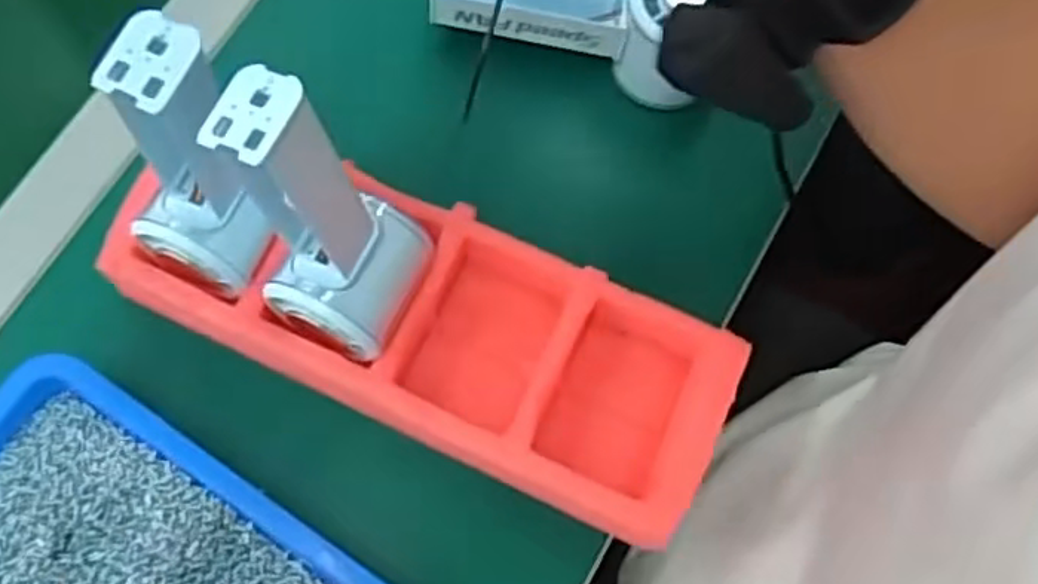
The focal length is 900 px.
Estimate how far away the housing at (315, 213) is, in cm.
34.0
